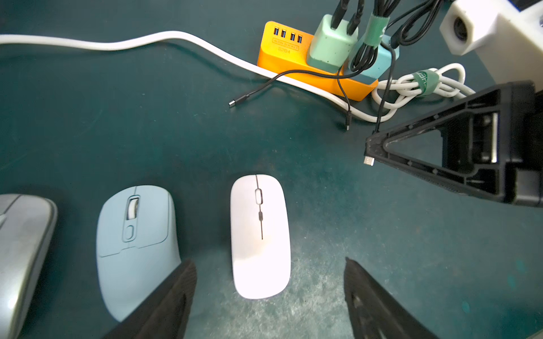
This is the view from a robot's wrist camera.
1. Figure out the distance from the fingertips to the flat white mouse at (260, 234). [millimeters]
roughly 86 millimeters
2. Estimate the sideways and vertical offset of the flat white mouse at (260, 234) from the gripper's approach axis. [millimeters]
8 millimeters left, 49 millimeters down
